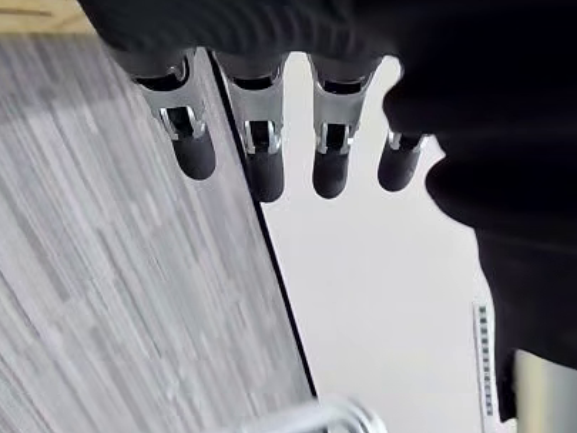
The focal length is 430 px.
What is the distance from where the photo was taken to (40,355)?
893 mm

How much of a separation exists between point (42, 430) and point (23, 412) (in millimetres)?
60

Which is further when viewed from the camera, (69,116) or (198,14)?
(69,116)

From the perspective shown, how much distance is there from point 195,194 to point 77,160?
569 mm

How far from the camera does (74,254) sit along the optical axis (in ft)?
3.379

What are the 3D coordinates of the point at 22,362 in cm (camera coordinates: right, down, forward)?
(-48.3, 27.1, 85.1)

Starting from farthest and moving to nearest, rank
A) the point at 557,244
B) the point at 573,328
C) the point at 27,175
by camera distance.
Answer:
the point at 27,175 > the point at 573,328 > the point at 557,244

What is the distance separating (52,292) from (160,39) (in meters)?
0.975

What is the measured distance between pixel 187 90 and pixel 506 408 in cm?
15.8

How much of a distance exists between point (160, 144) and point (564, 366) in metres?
1.467

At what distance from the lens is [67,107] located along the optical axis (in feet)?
3.599

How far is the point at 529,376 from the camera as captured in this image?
0.116 metres

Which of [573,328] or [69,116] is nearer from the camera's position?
[573,328]

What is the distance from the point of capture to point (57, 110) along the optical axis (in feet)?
3.491

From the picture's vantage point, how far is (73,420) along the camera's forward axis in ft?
3.075

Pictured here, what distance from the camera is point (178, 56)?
122 millimetres

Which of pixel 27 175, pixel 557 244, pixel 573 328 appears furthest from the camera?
pixel 27 175

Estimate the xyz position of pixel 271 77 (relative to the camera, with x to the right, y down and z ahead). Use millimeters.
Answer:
(-5, -46, 152)

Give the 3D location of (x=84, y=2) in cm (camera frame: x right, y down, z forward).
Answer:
(-4.1, -4.4, 10.0)

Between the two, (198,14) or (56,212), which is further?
(56,212)

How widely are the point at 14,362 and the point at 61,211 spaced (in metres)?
0.327

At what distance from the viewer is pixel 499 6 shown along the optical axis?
0.163ft

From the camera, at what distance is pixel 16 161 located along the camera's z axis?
0.930 m
